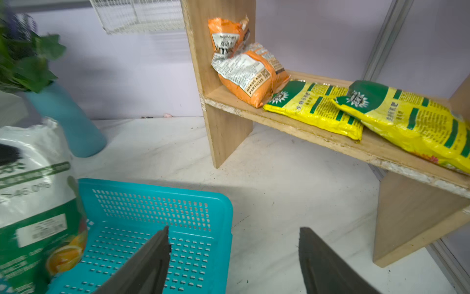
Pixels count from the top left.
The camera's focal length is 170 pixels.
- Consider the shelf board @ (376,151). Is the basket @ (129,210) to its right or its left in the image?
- Left.
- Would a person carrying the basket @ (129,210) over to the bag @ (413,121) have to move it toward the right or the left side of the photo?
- Right.
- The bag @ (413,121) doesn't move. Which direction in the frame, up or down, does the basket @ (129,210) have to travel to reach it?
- Up.
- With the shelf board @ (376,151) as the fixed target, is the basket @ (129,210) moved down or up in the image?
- Up.
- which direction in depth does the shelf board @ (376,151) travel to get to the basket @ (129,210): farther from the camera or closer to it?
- Farther.
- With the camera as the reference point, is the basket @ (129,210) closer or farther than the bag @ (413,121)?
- Farther.
